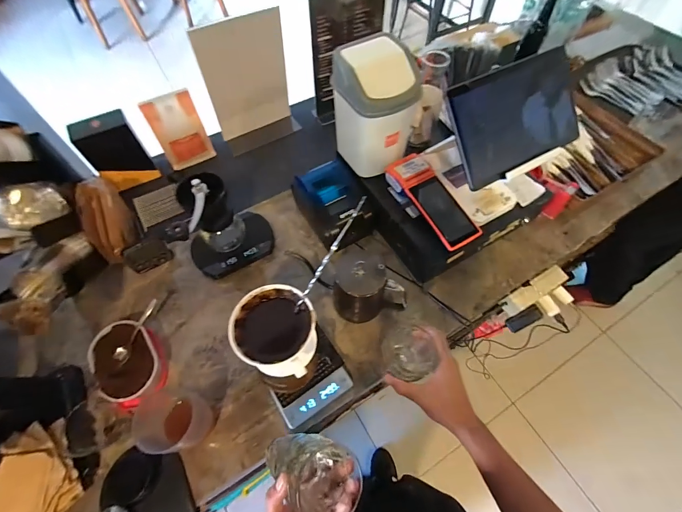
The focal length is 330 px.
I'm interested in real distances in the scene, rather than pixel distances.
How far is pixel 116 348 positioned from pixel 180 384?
5.28 inches

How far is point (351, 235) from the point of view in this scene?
0.723 meters

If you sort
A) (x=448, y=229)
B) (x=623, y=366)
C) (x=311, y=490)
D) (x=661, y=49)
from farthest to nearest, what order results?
(x=623, y=366)
(x=661, y=49)
(x=448, y=229)
(x=311, y=490)

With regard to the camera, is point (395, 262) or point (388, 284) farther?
point (395, 262)

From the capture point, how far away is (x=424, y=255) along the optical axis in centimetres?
64.3

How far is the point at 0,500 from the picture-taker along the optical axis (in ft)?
1.490

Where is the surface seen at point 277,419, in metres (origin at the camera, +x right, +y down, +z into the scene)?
(-0.113, 0.290, 0.577)

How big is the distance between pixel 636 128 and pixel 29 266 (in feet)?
4.572

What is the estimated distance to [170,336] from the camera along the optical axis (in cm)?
65.9

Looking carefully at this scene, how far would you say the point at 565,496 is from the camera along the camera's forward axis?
1257 millimetres

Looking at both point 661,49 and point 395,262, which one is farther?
point 661,49

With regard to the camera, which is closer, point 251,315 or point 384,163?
point 251,315

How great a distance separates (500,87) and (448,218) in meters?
0.318

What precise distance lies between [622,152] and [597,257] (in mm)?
868

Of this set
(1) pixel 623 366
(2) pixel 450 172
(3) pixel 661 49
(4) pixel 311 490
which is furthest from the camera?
(1) pixel 623 366

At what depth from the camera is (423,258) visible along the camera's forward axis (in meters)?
0.645

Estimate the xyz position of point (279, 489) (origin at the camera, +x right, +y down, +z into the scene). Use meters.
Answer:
(-0.069, 0.259, 0.362)

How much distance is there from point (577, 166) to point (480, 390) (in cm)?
103.7

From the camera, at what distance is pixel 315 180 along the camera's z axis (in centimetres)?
70.8

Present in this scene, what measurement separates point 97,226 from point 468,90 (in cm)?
74.6

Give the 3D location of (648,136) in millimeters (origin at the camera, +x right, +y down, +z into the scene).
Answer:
(789, -306, 839)

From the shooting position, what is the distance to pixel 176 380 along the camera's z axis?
1.974ft

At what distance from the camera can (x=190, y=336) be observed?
0.660 m
